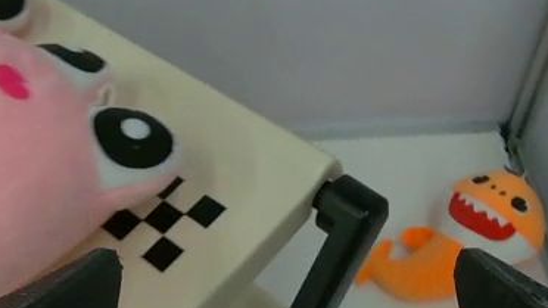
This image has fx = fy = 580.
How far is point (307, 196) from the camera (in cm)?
23.3
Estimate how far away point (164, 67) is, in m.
0.276
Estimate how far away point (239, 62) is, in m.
0.743
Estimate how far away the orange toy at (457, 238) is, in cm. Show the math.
True size ≈ 20.8 cm
Edges: (374, 281), (538, 197)
Size in pixels = √((538 - 374)² + (281 - 197)²) = 184 px
Distance from the camera = focal length · true size / size in pixels = 580 · 20.8 / 184 = 65.6 cm
